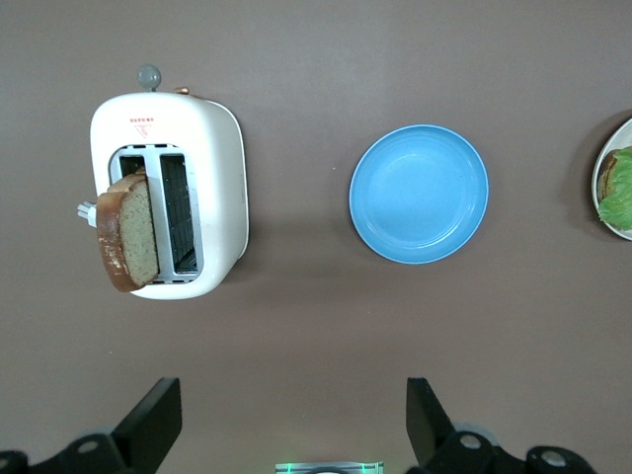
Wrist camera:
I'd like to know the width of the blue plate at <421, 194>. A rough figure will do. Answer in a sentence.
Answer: The breadth of the blue plate at <421, 194> is about 20 centimeters.
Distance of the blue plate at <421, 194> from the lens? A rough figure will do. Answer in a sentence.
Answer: Looking through the camera, the blue plate at <421, 194> is about 56 centimeters away.
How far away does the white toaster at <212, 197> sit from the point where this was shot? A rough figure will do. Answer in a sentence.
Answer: Along the camera's viewing axis, the white toaster at <212, 197> is 41 centimeters out.
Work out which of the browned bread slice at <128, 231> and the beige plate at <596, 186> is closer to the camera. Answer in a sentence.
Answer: Comparing the browned bread slice at <128, 231> and the beige plate at <596, 186>, the smaller distance from the camera belongs to the browned bread slice.
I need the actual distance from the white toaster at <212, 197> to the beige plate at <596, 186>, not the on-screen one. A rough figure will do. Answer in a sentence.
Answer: As the crow flies, the white toaster at <212, 197> to the beige plate at <596, 186> is 54 centimeters.
